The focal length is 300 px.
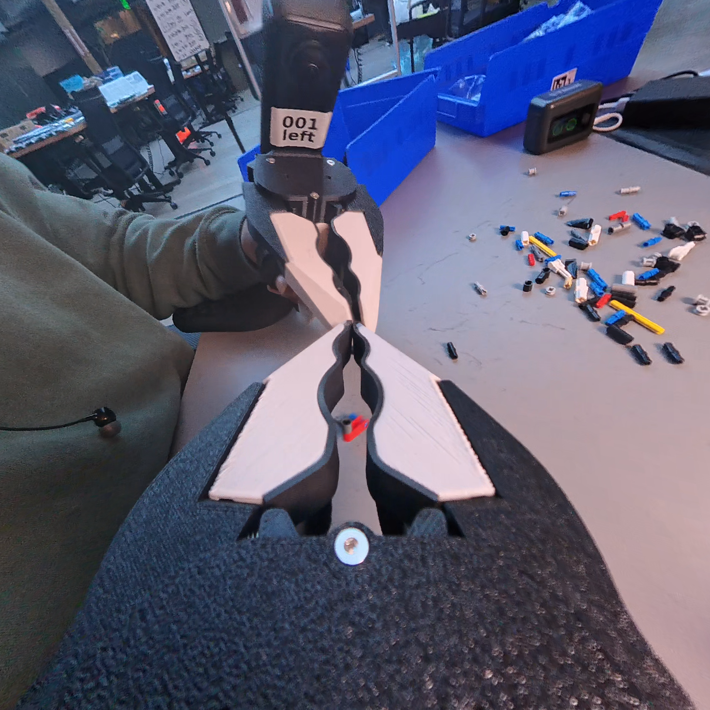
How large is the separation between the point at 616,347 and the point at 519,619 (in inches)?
9.68

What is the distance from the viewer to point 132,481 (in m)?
0.222

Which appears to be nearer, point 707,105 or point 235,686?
point 235,686

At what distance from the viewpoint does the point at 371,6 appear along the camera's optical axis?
2105 millimetres

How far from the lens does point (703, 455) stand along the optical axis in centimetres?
16.7

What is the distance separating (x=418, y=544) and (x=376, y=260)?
0.166 metres

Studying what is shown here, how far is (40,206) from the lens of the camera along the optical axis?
28.4 centimetres

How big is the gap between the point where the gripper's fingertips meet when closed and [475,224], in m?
0.292

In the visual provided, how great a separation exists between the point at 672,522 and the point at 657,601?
0.039 meters

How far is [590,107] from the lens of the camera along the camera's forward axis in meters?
0.381

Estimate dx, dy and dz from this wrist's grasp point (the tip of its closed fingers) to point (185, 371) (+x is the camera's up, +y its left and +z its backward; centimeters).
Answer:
(-3.2, 19.0, -18.1)

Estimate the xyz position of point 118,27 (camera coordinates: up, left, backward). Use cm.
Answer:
(454.9, 329.1, -413.9)

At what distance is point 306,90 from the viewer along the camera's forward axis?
0.578 feet

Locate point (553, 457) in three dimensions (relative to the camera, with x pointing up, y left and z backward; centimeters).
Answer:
(-6.4, -12.4, -18.6)

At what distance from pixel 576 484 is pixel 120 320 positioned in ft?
1.250

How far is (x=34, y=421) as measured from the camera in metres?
0.194

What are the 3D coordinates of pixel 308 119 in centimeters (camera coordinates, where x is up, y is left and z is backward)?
(15.5, 3.0, -19.6)

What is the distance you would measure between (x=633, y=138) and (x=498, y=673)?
0.577 metres

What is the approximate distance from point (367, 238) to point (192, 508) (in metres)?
0.179

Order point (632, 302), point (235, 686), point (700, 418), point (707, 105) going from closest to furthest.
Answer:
point (235, 686)
point (700, 418)
point (632, 302)
point (707, 105)

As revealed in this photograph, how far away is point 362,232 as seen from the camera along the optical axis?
7.80 inches

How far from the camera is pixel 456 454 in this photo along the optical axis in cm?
7.3

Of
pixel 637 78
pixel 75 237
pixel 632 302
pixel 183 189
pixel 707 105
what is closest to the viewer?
pixel 632 302

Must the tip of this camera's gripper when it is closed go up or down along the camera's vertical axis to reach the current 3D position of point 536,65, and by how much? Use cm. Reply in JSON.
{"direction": "up", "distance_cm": 41.7}

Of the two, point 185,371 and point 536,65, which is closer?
point 185,371

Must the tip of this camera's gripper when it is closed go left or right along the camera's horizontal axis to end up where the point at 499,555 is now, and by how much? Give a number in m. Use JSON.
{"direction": "right", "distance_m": 0.025}

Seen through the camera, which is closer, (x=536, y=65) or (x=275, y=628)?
(x=275, y=628)
